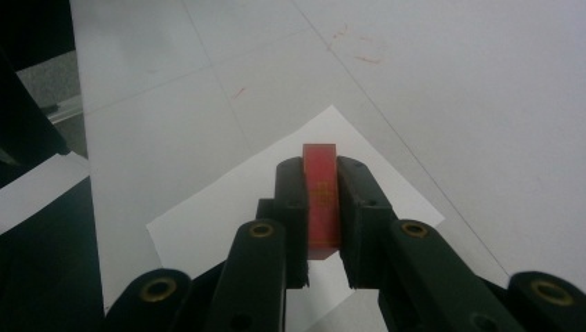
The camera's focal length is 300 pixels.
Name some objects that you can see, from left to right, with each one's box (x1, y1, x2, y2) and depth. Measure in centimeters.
- white paper sheet: [0, 152, 90, 234]; 24.0 cm
- white paper sheet: [146, 107, 444, 332]; 17.7 cm

